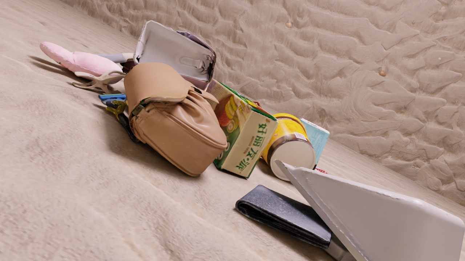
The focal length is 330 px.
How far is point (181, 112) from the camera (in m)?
0.447
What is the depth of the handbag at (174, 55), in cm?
67.5
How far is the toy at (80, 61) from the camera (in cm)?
66.9
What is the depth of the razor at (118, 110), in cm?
51.2
